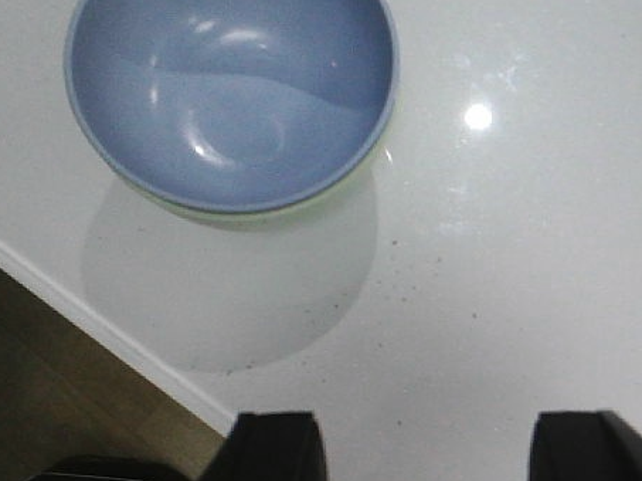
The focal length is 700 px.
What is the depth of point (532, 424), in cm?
31.9
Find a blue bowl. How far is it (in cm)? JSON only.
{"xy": [233, 75], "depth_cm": 34.9}
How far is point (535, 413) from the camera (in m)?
0.32
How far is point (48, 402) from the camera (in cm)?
106.2
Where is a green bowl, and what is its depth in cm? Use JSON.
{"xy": [234, 109], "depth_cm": 34.7}
